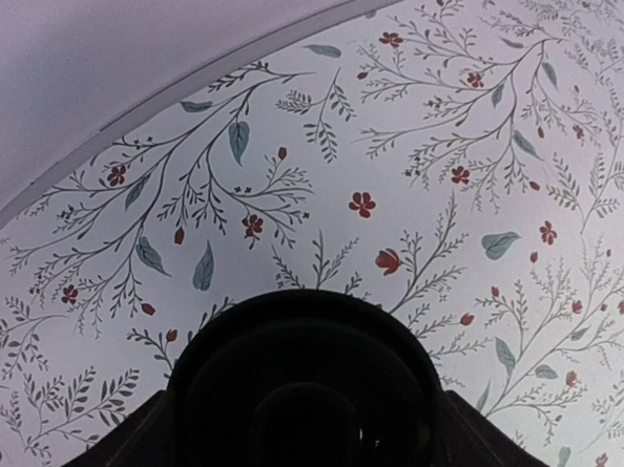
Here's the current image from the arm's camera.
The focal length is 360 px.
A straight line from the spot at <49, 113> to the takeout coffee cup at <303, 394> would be 0.260 m long.
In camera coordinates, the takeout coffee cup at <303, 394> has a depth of 0.088 m.
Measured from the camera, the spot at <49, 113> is 0.206 m away.
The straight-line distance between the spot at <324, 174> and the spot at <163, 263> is 0.119 m.
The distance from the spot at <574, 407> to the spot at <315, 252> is 0.227 m.
